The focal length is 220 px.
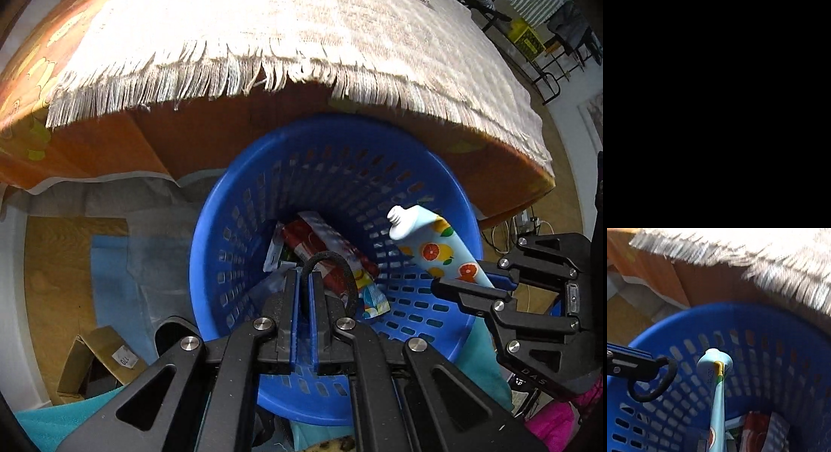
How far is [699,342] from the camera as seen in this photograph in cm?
25.8

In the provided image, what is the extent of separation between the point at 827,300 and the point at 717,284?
12.1cm

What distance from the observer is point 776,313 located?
192 mm

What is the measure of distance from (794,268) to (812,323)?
46mm

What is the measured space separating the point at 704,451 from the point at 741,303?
0.498ft

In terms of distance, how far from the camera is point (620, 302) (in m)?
0.758

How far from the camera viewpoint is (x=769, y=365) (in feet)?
0.875

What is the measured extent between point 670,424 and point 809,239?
0.955ft

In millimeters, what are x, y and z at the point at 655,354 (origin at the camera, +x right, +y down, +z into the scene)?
(-70, 14, 241)

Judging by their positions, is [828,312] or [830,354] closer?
[828,312]

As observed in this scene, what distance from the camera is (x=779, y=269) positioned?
15.9 centimetres

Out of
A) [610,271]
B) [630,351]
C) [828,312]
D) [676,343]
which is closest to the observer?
[828,312]

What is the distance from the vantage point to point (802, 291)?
14.3cm

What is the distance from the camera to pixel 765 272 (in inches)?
6.36

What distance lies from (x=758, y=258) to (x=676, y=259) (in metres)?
0.092

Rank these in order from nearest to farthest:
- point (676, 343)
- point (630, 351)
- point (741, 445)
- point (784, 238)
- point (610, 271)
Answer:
point (630, 351)
point (784, 238)
point (676, 343)
point (741, 445)
point (610, 271)

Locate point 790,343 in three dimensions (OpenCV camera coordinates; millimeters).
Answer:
(68, 2, 209)

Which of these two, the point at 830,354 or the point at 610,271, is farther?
the point at 610,271

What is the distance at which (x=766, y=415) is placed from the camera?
1.149ft

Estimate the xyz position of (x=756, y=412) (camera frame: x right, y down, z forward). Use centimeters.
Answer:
(6.3, 11.9, 35.4)

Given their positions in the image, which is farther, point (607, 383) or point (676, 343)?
point (676, 343)

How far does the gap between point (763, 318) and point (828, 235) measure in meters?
0.107

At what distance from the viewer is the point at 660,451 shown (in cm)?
27.7
